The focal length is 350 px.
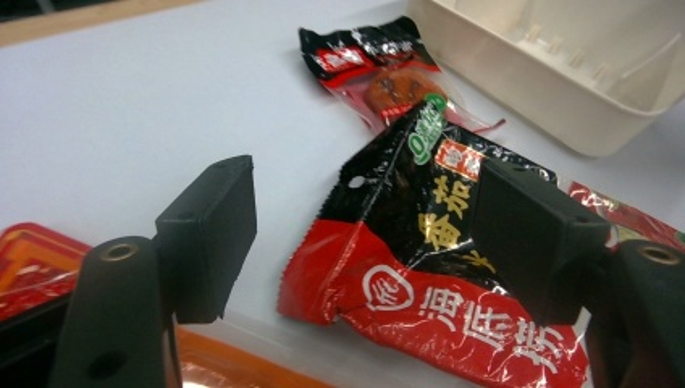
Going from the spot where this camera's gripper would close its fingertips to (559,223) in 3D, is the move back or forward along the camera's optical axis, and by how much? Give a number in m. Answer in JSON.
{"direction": "back", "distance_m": 0.035}

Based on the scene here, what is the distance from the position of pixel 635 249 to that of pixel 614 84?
0.340 metres

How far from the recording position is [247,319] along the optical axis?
16.7 centimetres

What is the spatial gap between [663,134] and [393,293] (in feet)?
1.007

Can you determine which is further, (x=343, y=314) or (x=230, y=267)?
(x=343, y=314)

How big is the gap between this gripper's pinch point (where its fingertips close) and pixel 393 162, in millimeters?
87

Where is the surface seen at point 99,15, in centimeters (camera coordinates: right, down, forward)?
(-22.0, -16.2, 31.5)

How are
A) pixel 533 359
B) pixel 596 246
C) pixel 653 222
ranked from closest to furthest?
pixel 596 246, pixel 533 359, pixel 653 222

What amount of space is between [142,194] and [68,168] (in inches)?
1.93

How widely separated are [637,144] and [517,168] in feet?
0.929

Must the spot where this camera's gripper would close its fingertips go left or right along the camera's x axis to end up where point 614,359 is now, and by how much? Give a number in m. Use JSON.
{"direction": "right", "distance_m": 0.046}

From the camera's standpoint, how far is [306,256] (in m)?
0.169

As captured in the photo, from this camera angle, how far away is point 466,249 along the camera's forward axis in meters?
0.186

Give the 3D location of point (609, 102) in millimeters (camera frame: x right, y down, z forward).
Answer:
(175, -60, 227)

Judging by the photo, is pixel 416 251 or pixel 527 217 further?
pixel 416 251

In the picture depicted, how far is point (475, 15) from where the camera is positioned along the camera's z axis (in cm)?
32.5

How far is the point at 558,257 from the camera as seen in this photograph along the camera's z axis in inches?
2.92

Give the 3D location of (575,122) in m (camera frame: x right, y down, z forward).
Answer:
(0.169, -0.052, 0.252)

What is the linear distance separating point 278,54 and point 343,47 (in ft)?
0.185

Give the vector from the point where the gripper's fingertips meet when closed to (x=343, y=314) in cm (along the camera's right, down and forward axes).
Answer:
(-0.4, 5.5, 3.9)

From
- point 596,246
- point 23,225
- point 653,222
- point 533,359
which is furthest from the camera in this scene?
point 653,222

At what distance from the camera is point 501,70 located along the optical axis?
0.276 m

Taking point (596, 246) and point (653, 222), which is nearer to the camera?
point (596, 246)

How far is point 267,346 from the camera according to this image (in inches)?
6.30

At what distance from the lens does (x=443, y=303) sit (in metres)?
0.157

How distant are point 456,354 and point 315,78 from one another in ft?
0.750

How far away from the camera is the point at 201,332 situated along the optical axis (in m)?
0.159
